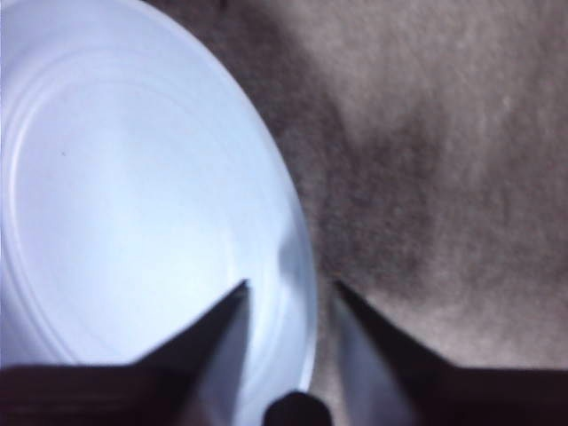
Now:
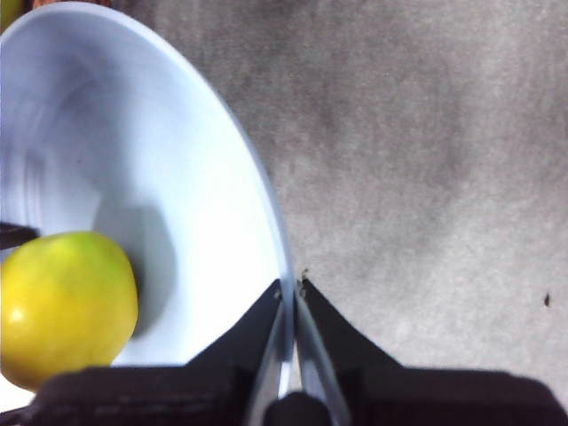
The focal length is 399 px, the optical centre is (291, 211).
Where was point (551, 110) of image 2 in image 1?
[484, 184]
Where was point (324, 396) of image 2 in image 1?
on the gripper
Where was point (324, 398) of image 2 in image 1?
on the gripper
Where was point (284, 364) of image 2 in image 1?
moved
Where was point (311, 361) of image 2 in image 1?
on the gripper
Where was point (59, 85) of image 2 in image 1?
out of view
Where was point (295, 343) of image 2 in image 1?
on the gripper
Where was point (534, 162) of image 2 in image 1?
[463, 256]
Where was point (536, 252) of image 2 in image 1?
hidden
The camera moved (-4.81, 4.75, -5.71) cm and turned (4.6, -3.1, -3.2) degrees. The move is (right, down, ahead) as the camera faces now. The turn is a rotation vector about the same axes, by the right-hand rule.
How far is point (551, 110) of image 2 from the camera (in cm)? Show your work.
Match in image 1: (484, 184)
Lens distortion: small
Without the rotation = (484, 184) rotated by (-4.6, 3.1, 3.2) degrees = (511, 227)
Shift in y = 227 - 110 = 117 px
Pixels from centre = 227 - 211 = 16 px
Depth = (focal length × move down - pixels from centre × move ahead) / shift = (399 × 4.75 - 16 × (-5.71)) / 117 = (1895.25 - (-91.36)) / 117 = 1986.61 / 117 = 17.0 cm
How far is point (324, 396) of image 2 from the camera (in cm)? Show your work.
Match in image 1: it moves with the camera, so can't triangulate
Depth by eye ≈ 8.5 cm
